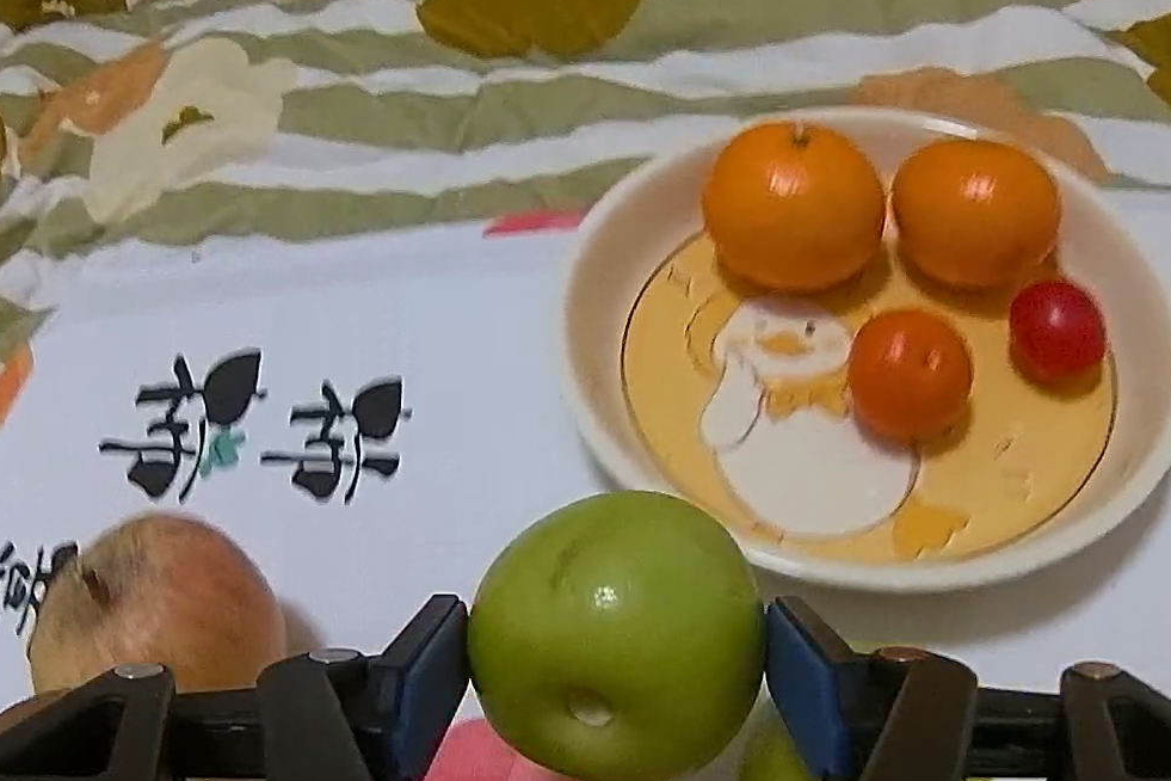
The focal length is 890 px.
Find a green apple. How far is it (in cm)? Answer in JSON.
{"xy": [612, 635], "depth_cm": 11.9}
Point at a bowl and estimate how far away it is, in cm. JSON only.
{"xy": [1123, 436], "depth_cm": 23.0}
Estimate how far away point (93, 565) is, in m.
0.200
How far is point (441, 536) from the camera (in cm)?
26.1
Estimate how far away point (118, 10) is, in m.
1.180
